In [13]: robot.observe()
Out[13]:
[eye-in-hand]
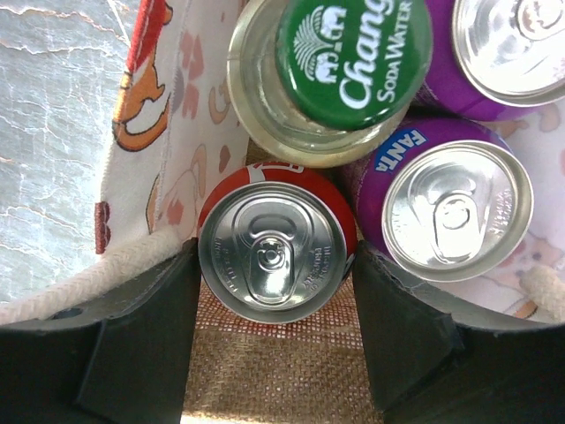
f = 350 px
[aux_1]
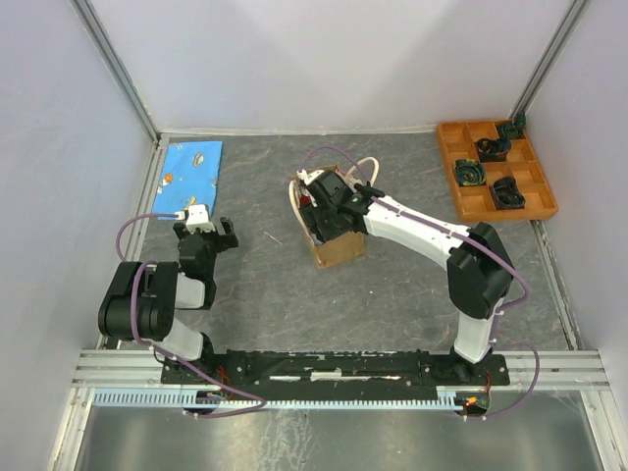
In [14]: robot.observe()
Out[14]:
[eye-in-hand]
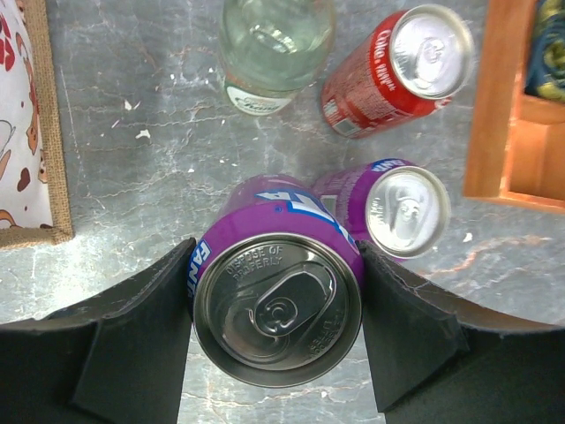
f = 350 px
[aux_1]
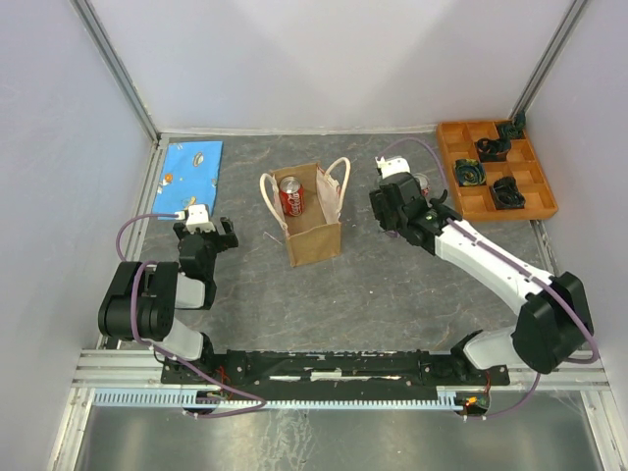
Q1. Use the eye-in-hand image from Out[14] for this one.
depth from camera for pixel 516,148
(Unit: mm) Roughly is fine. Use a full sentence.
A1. The depth of pixel 516,148 is 341 mm.

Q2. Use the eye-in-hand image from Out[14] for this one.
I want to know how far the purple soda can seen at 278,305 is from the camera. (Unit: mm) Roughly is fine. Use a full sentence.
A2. The camera is separated from the purple soda can seen at 278,305 by 109 mm.

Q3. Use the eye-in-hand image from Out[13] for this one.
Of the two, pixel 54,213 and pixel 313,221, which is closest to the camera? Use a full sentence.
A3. Of pixel 54,213 and pixel 313,221, the camera is closer to pixel 313,221.

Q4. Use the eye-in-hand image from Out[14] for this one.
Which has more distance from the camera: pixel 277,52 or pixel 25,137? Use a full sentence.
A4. Given pixel 25,137 and pixel 277,52, the farther one from the lens is pixel 25,137.

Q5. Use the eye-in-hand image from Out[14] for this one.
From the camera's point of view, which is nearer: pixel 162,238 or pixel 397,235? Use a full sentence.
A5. Comparing pixel 162,238 with pixel 397,235, the nearer to the camera is pixel 397,235.

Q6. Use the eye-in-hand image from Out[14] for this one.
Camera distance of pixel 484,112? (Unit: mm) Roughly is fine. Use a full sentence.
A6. Relative to the camera, pixel 484,112 sits at a depth of 320 mm.

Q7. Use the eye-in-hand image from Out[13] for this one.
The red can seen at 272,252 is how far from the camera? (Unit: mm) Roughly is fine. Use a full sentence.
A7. The red can seen at 272,252 is at a depth of 123 mm.

